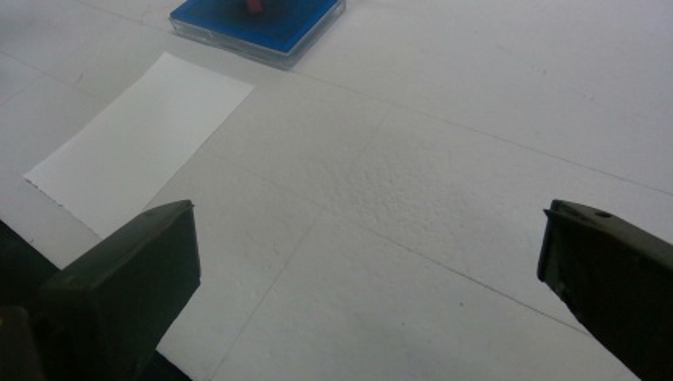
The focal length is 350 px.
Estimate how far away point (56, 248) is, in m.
0.21
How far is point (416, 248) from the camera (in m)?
0.19
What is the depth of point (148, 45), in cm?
31.6
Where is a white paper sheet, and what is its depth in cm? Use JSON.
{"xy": [108, 170], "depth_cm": 24.2}
